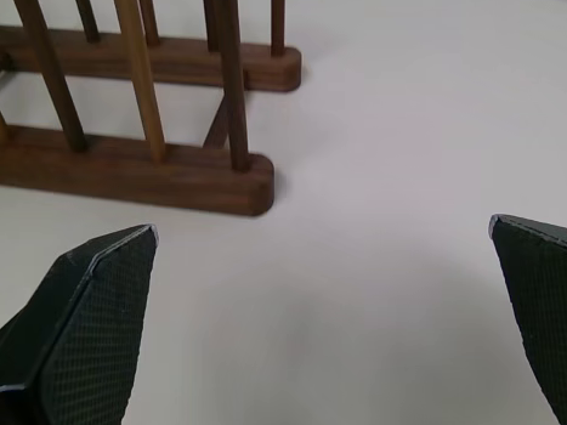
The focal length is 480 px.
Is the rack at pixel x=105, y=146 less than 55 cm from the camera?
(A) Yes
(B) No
A

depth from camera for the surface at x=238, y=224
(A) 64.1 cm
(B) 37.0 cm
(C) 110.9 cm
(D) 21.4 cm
D

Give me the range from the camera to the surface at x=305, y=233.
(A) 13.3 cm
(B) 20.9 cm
B

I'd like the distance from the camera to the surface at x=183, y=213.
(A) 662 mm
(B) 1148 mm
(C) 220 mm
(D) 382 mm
C

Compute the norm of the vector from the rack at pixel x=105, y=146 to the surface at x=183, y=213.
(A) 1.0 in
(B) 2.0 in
B

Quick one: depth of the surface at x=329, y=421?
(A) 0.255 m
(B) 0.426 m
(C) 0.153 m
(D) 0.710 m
C

